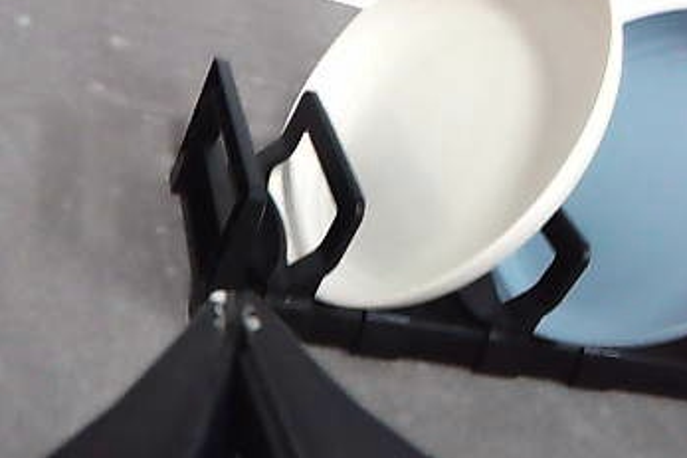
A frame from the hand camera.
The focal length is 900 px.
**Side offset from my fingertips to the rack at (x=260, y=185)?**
11 mm to the right, more or less.

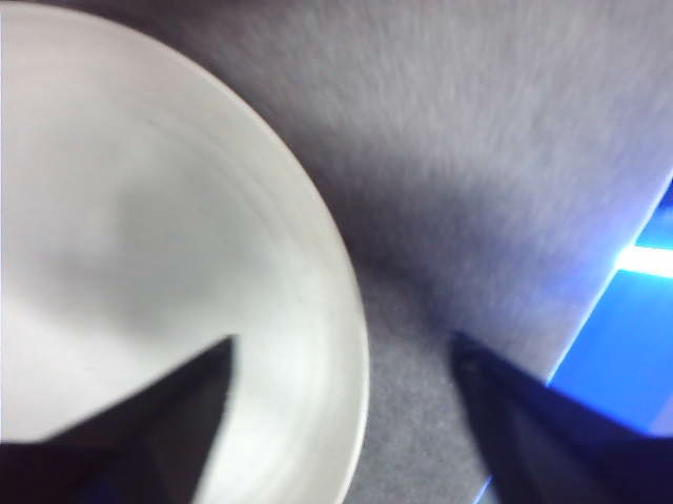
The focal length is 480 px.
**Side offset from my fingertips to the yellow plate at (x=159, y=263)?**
58 mm to the left, more or less.

